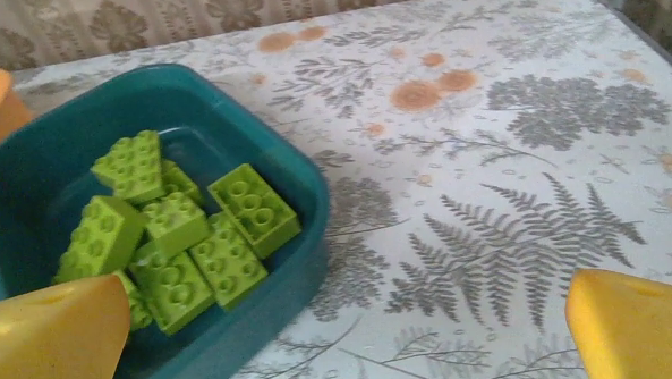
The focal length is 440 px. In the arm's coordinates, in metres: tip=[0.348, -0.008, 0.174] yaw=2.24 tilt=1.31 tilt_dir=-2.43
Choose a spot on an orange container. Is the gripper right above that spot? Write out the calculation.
Orange container: pixel (2, 112)
Going straight down, the gripper lands: below the picture
Gap right in the picture: about -0.293 m
Gap up in the picture: about 0.231 m
Picture right, in the arm's axes = (cos(yaw), sin(yaw)) = (cos(2.24), sin(2.24)) = (-0.620, 0.784)
Picture up, in the arm's axes = (-sin(yaw), cos(yaw)) = (-0.784, -0.620)
Move = gap right * picture right + gap up * picture up = -0.293 * (-0.620, 0.784) + 0.231 * (-0.784, -0.620) = (0.001, -0.373) m
Goal = tip + move = (0.348, -0.008) + (0.001, -0.373) = (0.349, -0.381) m
Distance to move = sqrt(0.001^2 + (-0.373)^2) = 0.373 m
Lined up (within 0.02 m)? 0.373 >= 0.02, so no
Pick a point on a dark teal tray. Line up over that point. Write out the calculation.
Dark teal tray: pixel (35, 183)
Going straight down, the gripper lands: below the picture
Gap right in the picture: about -0.253 m
Gap up in the picture: about 0.176 m
Picture right, in the arm's axes = (cos(yaw), sin(yaw)) = (cos(2.24), sin(2.24)) = (-0.620, 0.784)
Picture up, in the arm's axes = (-sin(yaw), cos(yaw)) = (-0.784, -0.620)
Move = gap right * picture right + gap up * picture up = -0.253 * (-0.620, 0.784) + 0.176 * (-0.784, -0.620) = (0.019, -0.307) m
Goal = tip + move = (0.348, -0.008) + (0.019, -0.307) = (0.367, -0.315) m
Distance to move = sqrt(0.019^2 + (-0.307)^2) = 0.308 m
Lined up before moving (within 0.02 m)? 0.308 >= 0.02, so no
